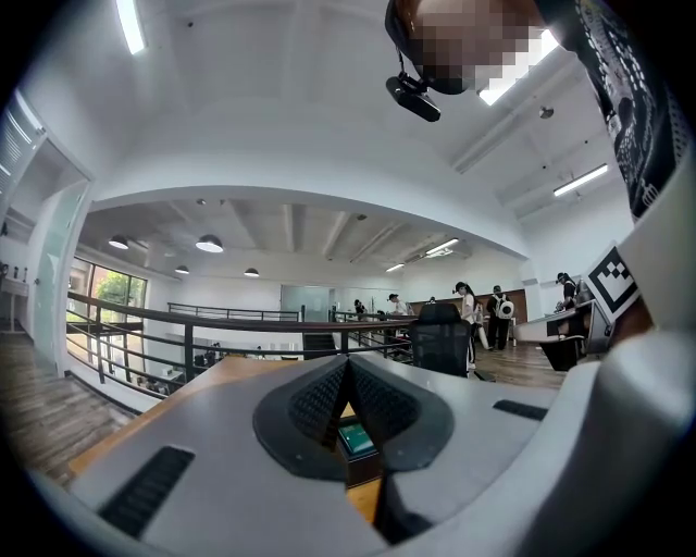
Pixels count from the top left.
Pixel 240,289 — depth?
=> Roughly 524.9 centimeters from the viewpoint.
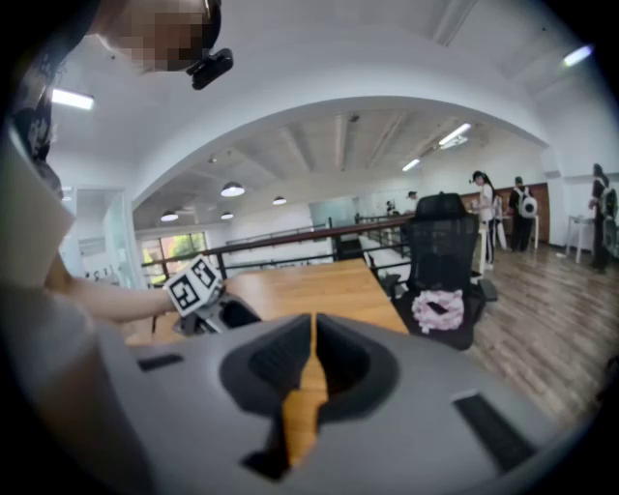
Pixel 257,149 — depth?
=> Roughly 385.4 centimeters from the viewpoint.
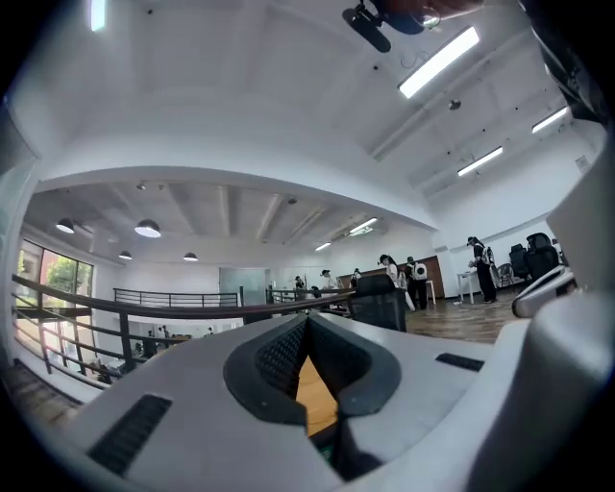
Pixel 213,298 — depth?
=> Roughly 488.5 centimeters from the viewpoint.
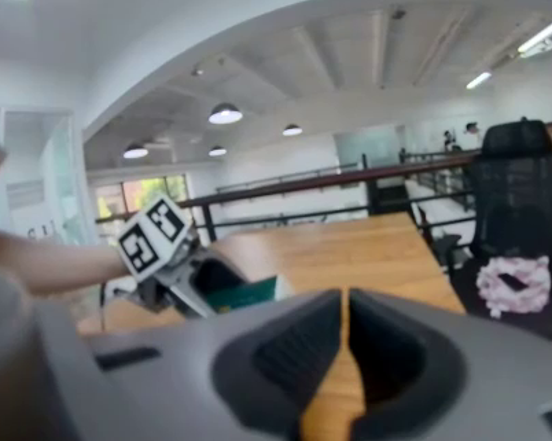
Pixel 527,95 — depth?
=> Roughly 176.6 centimeters from the viewpoint.
